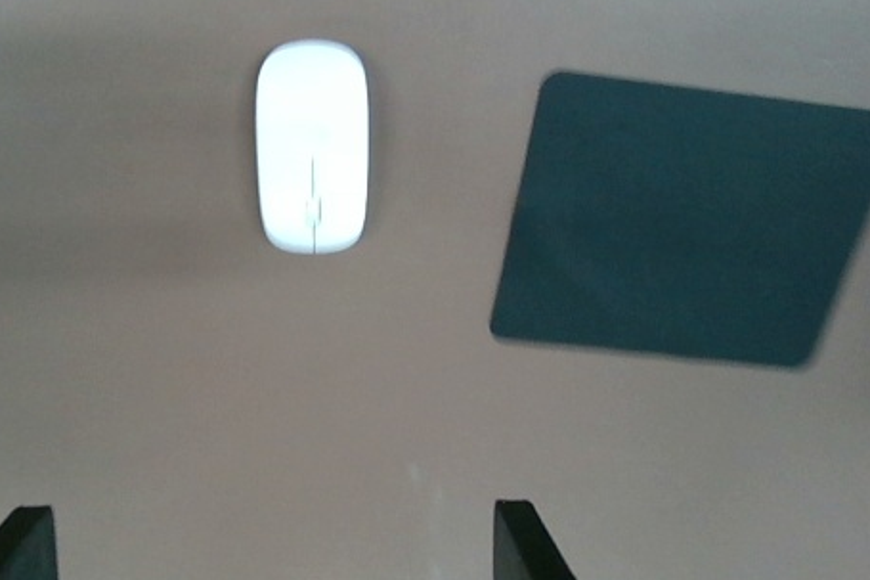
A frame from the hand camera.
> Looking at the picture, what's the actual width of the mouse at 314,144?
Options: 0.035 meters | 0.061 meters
0.061 meters
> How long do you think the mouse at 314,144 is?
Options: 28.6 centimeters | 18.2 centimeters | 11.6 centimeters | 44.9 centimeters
11.6 centimeters
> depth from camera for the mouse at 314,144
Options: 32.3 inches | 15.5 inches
15.5 inches
